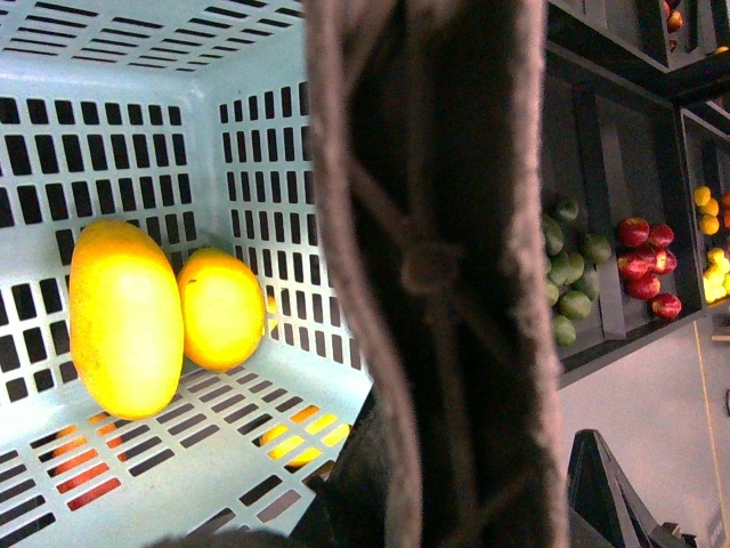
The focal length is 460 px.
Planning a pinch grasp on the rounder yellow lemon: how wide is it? Around 2.2 inches across.
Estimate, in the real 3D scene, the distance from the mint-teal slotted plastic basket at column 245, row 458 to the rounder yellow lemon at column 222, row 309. ~3.8 inches
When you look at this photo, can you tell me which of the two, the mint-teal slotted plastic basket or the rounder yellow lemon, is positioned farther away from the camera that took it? The rounder yellow lemon is the farther one.
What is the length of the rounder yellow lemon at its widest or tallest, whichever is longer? Probably 3.3 inches.
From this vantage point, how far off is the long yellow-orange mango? Roughly 9.9 inches.
